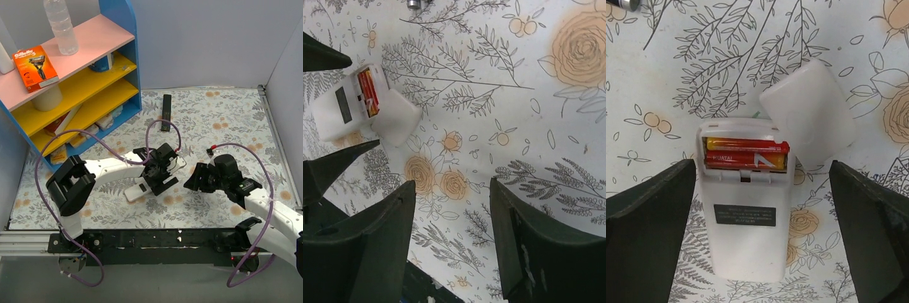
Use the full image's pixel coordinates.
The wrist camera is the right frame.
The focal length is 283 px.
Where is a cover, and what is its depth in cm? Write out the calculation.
Location: (808, 111)
Endpoints: (781, 135), (842, 96)
Size in the image = √((842 − 781)² + (135 − 96)²) = 72 px
Physical size ≈ 3.6 cm
Distance = focal length × physical size / size in the image = 283 × 3.6 / 72 = 14.2 cm
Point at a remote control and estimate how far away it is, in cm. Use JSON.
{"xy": [743, 234], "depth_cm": 17.9}
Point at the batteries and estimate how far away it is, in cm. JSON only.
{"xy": [747, 157], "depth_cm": 15.2}
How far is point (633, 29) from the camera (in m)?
0.133
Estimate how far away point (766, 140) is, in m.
0.145
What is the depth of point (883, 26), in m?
0.124
